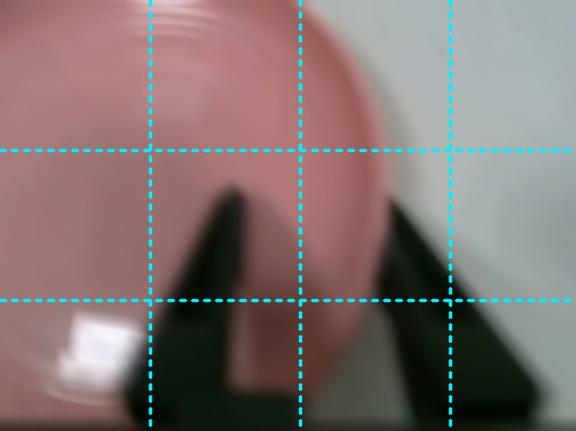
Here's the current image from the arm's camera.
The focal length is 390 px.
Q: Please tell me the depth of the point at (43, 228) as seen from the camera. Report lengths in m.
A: Approximately 0.14 meters.
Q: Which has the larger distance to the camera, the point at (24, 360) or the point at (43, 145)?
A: The point at (43, 145).
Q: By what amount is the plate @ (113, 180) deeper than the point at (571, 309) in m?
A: Approximately 0.04 meters.
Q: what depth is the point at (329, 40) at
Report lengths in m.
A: Approximately 0.12 meters.
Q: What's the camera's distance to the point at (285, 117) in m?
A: Approximately 0.13 meters.
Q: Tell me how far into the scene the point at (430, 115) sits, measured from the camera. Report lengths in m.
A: Approximately 0.13 meters.
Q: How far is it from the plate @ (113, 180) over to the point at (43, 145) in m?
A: Approximately 0.03 meters.
